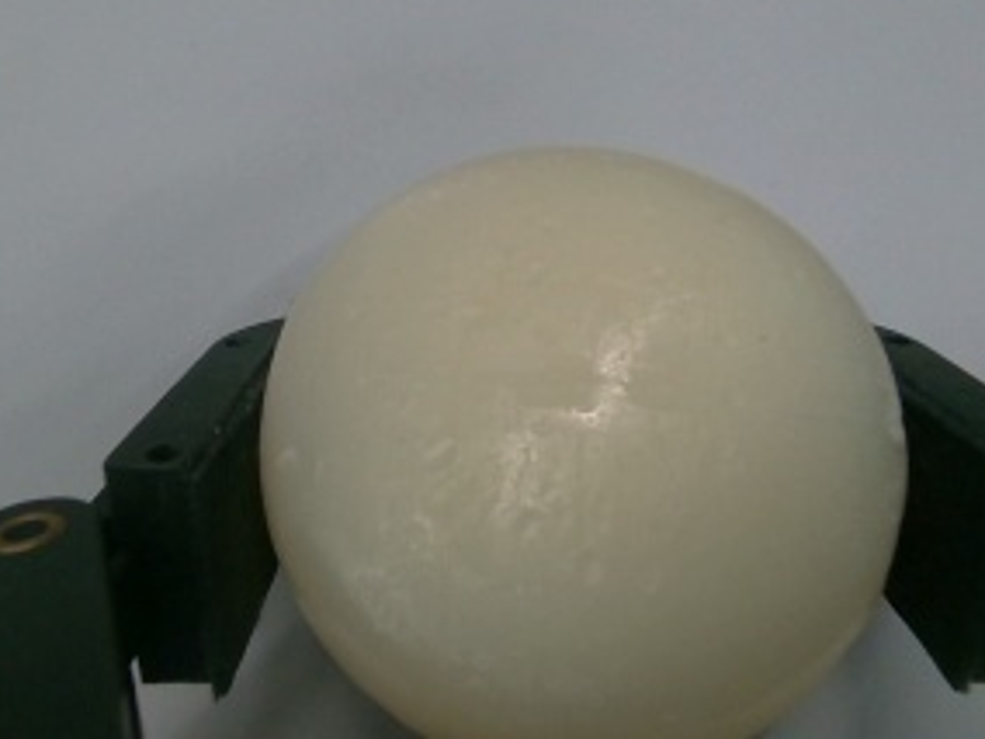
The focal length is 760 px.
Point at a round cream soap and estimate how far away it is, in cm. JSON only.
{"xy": [584, 435], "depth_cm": 6.5}
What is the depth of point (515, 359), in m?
0.068
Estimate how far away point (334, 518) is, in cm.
6.7
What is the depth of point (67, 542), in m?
0.063
